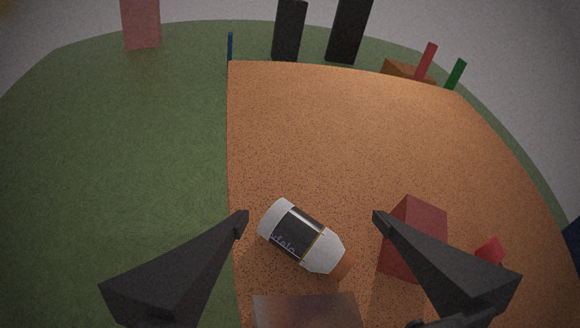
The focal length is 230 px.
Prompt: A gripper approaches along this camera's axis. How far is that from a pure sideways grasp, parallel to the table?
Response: 47 deg

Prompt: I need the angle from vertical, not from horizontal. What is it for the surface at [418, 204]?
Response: 90 deg

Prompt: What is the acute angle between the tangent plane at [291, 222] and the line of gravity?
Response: 81 deg

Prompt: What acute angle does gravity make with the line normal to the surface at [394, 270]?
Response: 90 deg

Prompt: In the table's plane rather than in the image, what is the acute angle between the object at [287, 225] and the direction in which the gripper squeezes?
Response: 34 deg

